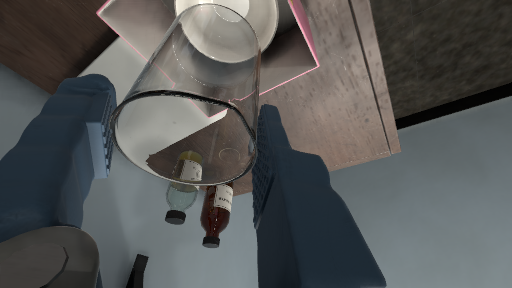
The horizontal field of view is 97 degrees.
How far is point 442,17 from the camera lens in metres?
1.00

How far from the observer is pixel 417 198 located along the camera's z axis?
1.17m

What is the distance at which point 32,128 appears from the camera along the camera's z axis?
70 mm

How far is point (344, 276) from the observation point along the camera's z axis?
0.155 feet

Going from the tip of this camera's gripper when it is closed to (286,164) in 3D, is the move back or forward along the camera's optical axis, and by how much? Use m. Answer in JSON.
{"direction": "back", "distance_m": 0.065}

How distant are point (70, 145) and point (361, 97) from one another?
0.36 meters

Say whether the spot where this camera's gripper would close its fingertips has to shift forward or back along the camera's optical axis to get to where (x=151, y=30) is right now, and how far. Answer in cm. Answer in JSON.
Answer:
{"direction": "forward", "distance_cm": 7.6}

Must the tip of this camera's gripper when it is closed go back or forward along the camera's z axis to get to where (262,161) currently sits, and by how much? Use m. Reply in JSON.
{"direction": "back", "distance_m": 0.044}

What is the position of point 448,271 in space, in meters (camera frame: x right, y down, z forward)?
(0.814, 0.539, 0.960)

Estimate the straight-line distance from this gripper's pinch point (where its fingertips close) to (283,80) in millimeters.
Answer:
92

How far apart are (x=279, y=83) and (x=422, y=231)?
1252 millimetres

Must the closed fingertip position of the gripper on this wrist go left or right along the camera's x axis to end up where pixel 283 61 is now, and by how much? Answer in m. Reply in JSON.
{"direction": "right", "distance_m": 0.029}

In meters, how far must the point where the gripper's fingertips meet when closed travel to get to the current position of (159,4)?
0.20

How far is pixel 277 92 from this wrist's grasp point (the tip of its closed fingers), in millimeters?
213

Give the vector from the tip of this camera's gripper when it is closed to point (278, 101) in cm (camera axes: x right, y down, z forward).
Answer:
(3.6, -5.6, 21.3)

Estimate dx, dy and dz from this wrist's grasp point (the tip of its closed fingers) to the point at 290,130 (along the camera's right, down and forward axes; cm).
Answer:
(6.2, -1.3, 26.3)

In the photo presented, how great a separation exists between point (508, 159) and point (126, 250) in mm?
1562

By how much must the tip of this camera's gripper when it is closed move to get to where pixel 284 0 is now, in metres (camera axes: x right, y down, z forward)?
(0.031, -0.143, 0.100)

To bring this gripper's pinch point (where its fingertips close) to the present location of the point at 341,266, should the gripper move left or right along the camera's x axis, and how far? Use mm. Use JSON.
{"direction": "right", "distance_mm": 19}

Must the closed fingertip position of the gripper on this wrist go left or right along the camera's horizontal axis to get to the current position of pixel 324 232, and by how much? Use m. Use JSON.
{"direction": "right", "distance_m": 0.018}
